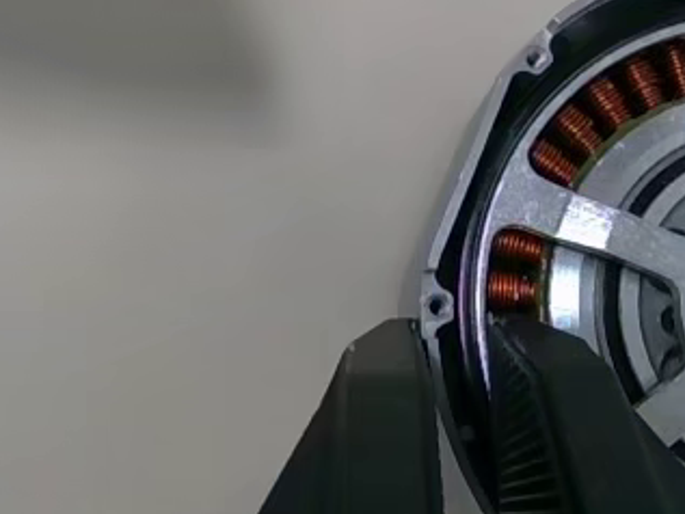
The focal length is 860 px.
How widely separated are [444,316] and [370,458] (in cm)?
4.0

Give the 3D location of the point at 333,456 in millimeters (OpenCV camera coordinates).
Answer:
(-1, 16, 69)

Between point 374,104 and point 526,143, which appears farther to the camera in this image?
point 374,104

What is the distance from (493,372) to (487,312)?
0.54 inches

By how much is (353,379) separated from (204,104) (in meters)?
0.06

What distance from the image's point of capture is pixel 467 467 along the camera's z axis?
10.2 centimetres

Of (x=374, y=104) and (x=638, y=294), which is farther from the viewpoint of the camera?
(x=374, y=104)

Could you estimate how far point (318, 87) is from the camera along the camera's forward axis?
131 mm

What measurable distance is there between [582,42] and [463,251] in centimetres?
3.2

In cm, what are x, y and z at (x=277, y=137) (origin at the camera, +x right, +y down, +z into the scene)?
(-1.0, -1.8, 12.8)

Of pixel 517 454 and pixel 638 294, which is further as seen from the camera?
pixel 638 294

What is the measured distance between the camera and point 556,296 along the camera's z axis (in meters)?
0.10

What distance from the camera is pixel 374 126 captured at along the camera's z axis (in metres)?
0.13

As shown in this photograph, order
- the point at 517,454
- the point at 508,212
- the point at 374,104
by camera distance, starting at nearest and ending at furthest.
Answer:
the point at 517,454, the point at 508,212, the point at 374,104

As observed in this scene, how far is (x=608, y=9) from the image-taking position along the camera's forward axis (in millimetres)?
109

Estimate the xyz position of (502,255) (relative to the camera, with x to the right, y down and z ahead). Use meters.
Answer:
(0.020, 0.000, 0.106)

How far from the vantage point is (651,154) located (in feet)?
0.35

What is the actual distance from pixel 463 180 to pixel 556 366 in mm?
35

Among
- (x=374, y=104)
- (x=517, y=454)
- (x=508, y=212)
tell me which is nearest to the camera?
(x=517, y=454)

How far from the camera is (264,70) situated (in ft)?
0.42

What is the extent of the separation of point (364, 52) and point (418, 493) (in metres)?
0.08

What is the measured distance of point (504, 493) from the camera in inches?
3.14

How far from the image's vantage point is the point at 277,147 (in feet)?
0.42
